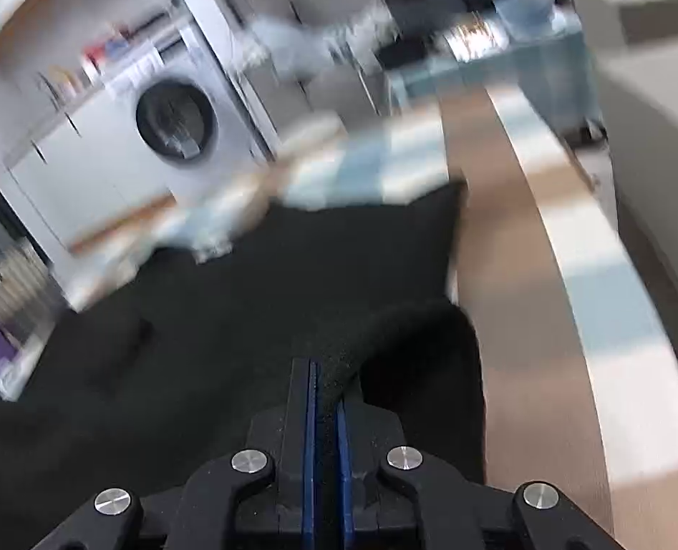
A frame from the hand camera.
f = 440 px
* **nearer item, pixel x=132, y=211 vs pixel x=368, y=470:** pixel x=368, y=470
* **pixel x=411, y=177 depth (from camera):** 0.432m
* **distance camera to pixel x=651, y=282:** 0.351m
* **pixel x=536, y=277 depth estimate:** 0.254m
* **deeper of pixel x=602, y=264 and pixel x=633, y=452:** pixel x=602, y=264
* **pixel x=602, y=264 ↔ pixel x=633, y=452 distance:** 0.126m
